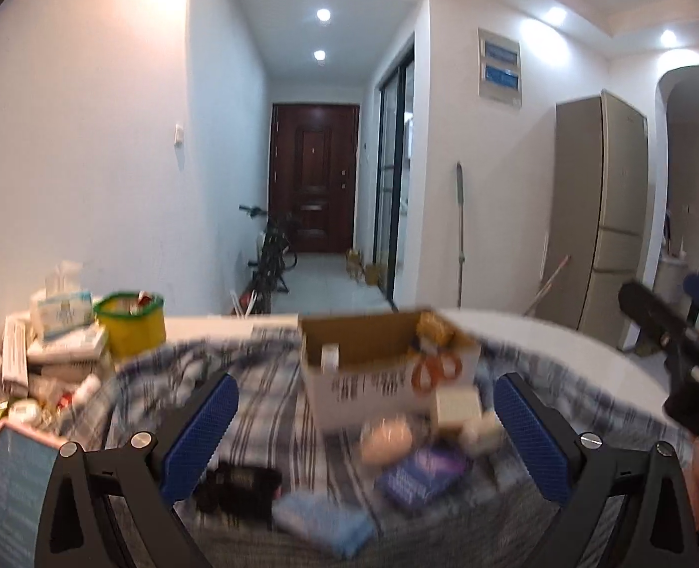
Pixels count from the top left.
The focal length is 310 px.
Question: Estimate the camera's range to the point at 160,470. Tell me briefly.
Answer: I'd say 5cm.

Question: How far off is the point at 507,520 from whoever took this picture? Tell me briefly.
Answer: Around 18cm.

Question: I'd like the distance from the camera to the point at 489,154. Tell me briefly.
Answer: The point at 489,154 sits about 158cm away.

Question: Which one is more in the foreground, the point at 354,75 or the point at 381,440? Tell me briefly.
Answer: The closer one is the point at 381,440.

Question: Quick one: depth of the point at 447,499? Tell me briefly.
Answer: That's 24cm.

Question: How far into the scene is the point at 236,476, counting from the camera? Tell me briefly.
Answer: The camera is 23cm from the point at 236,476.

